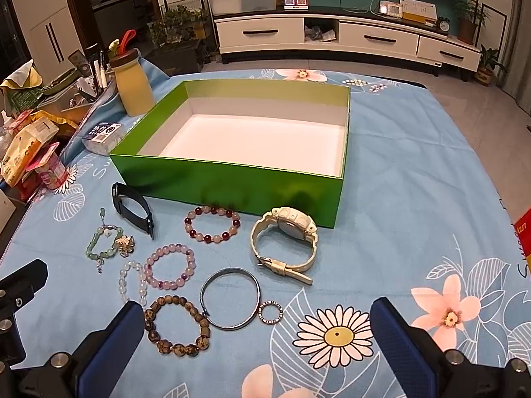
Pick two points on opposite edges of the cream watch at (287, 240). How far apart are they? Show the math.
Physical size ≈ 6.1 cm
Endpoints: (276, 272), (298, 210)
Apparent size = √((298 - 276)² + (272 - 210)²) = 66 px
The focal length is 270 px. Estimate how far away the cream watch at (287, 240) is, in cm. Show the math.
Depth = focal length · physical size / apparent size = 270 · 6.1 / 66 = 25.0 cm
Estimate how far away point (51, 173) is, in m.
0.366
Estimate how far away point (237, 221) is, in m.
0.296
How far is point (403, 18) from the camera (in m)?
1.345
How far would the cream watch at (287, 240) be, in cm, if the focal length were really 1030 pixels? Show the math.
Depth = focal length · physical size / apparent size = 1030 · 6.1 / 66 = 95.2 cm
